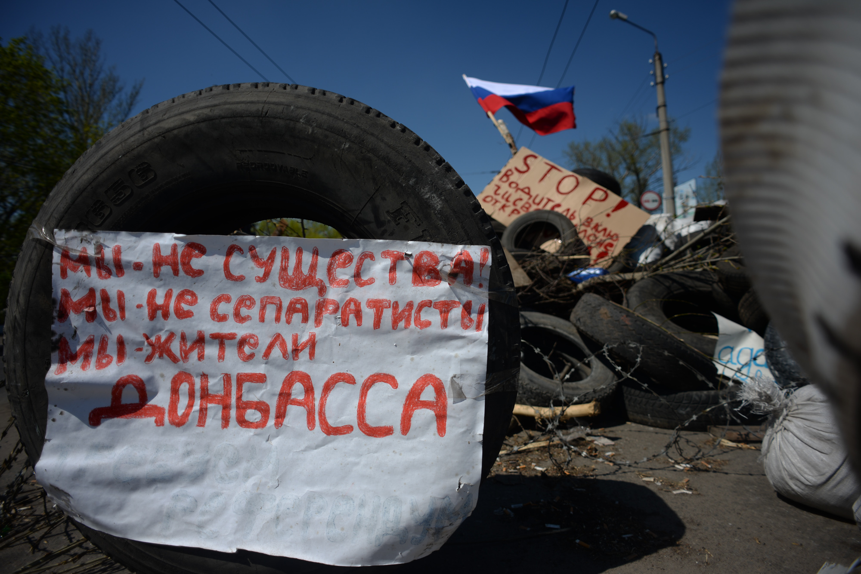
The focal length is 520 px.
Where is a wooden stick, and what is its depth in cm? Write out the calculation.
Pixel: (559, 411)
Opposite edges: (513, 412), (600, 410)
Size in the image = √((600 - 513)² + (412 - 410)²) = 87 px
Actual size ≈ 59.9 cm
Depth = focal length × actual size / size in the image = 520 × 59.9 / 87 = 358.0 cm
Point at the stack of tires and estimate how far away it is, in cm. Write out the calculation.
Pixel: (639, 344)
Opposite edges: (521, 336), (789, 359)
Size in the image = √((789 - 521)² + (359 - 336)²) = 269 px
Actual size ≈ 195.1 cm
Depth = focal length × actual size / size in the image = 520 × 195.1 / 269 = 377.1 cm
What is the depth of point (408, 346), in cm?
187.2
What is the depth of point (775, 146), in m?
1.03
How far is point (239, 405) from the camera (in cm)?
189.2
